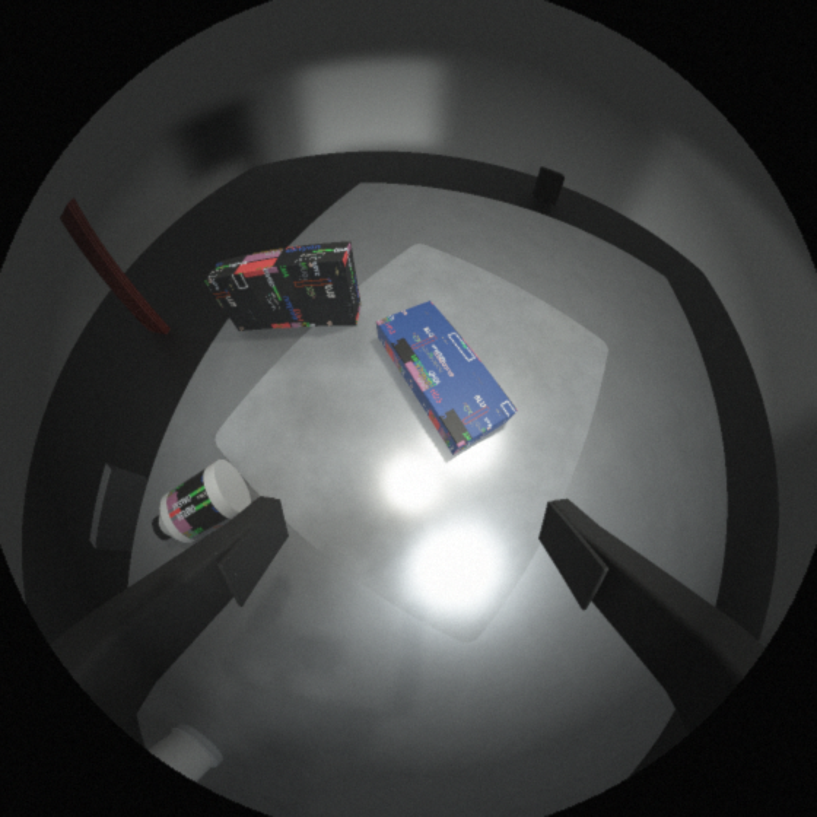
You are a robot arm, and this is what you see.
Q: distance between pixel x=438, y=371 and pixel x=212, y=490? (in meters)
~0.250 m

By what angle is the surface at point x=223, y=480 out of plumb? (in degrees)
~1 deg

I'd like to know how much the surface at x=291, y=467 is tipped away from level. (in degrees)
~0 deg

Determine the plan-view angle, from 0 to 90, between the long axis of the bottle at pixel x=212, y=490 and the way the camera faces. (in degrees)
~57 deg

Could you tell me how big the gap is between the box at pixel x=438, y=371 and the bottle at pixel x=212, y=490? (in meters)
~0.213 m

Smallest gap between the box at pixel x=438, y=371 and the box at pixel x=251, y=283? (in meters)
~0.035 m

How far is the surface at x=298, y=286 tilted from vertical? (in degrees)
~0 deg

